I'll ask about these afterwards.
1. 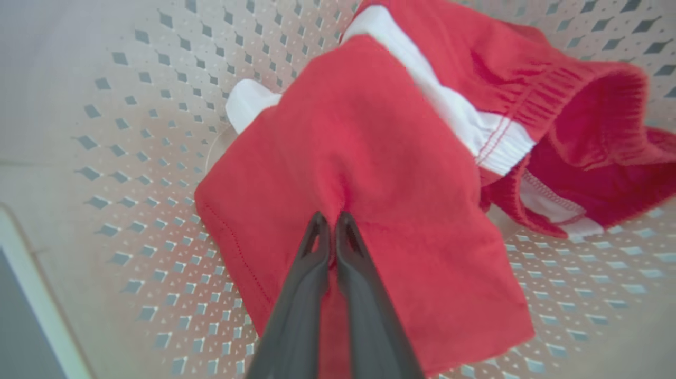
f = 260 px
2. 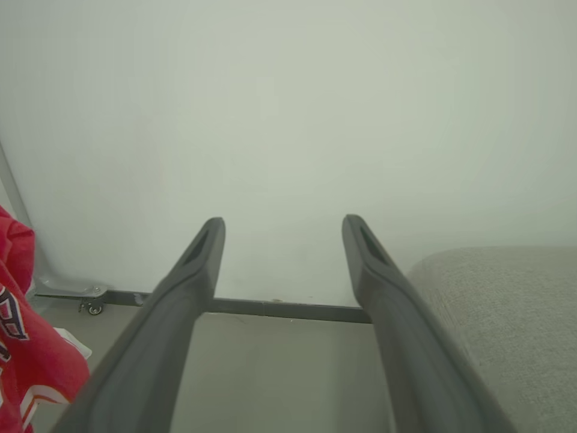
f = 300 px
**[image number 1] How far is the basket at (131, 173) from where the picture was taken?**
roughly 0.138 metres

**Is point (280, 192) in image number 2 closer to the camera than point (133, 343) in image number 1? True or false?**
false

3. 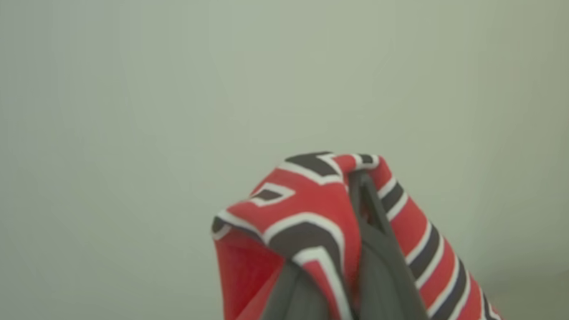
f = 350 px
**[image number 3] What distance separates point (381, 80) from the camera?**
roughly 0.603 metres

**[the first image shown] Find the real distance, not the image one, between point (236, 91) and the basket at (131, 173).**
roughly 0.082 metres

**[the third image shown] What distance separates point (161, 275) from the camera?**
roughly 0.558 metres

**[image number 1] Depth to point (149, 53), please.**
roughly 0.123 metres

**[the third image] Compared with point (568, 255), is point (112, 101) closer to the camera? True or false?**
true

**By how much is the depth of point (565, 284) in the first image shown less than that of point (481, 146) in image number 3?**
0.521 metres

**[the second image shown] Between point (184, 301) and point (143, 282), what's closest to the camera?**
point (184, 301)

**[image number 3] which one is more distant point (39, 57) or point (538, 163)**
point (538, 163)

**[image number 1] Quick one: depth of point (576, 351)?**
roughly 0.104 metres

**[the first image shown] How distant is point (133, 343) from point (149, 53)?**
roughly 0.135 metres

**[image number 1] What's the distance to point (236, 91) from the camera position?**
roughly 0.172 metres

